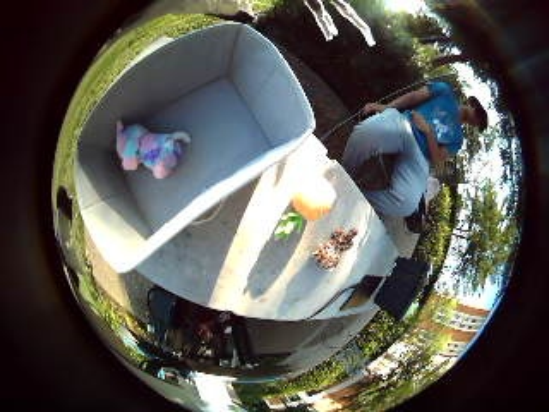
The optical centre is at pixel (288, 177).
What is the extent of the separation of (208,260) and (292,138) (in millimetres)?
322

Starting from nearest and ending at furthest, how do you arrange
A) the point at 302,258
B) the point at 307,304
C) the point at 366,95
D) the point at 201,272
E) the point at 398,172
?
1. the point at 201,272
2. the point at 302,258
3. the point at 307,304
4. the point at 398,172
5. the point at 366,95

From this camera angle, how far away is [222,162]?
24.4 centimetres

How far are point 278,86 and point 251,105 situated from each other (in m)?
0.104

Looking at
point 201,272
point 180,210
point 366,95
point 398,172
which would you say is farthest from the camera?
point 366,95

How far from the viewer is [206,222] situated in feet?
0.813

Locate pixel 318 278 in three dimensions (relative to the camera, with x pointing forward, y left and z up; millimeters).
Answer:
(398, -113, -318)

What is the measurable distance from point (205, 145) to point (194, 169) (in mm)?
53

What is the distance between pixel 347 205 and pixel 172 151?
49.2 centimetres

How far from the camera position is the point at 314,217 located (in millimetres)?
272

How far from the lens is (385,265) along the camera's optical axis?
666 millimetres

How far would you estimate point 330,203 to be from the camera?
275mm

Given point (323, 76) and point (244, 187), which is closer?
point (244, 187)

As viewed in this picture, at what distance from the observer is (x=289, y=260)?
340 millimetres

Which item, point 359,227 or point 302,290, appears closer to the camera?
point 302,290

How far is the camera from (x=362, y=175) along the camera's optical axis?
106.1 cm

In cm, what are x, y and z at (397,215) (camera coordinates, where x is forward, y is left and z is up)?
(53.5, -57.9, -13.3)

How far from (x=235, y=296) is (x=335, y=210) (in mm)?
402

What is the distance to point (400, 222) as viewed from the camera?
5.278 ft

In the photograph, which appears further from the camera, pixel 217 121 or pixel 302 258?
pixel 302 258

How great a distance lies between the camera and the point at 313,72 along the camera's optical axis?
0.900m

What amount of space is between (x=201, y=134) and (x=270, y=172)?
172 mm

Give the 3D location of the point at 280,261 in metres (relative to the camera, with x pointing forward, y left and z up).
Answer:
(0.329, 0.017, -0.198)
